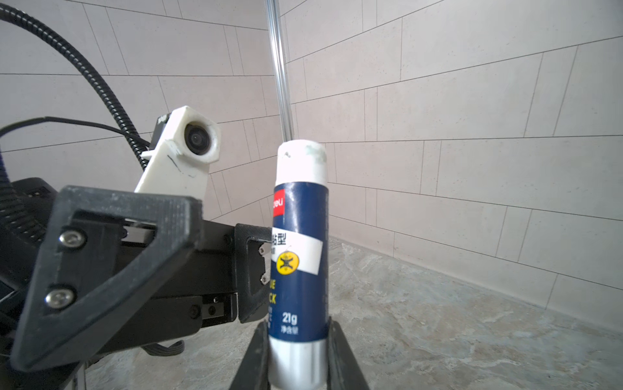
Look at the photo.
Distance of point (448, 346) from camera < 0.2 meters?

no

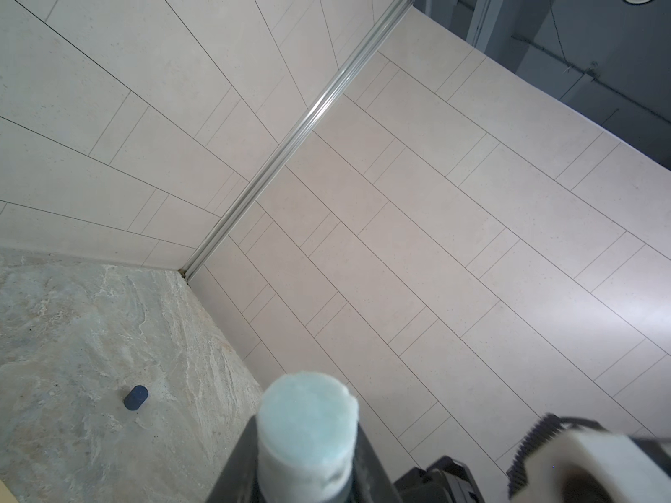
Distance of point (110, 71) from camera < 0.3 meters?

no

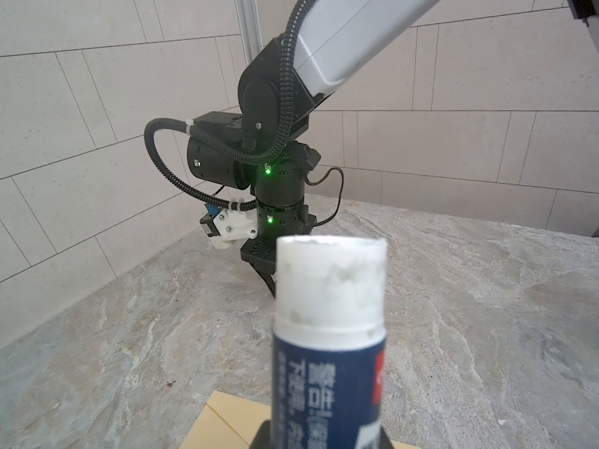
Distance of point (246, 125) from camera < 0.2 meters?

no

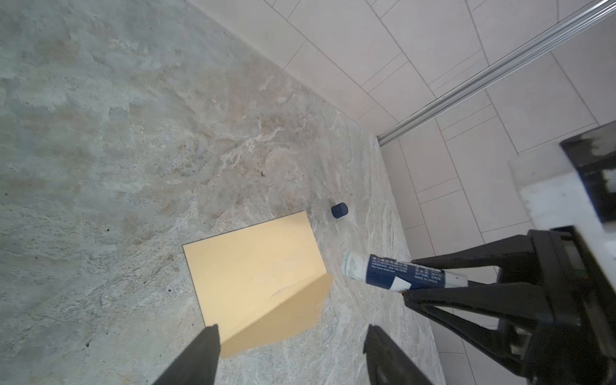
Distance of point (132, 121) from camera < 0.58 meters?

yes

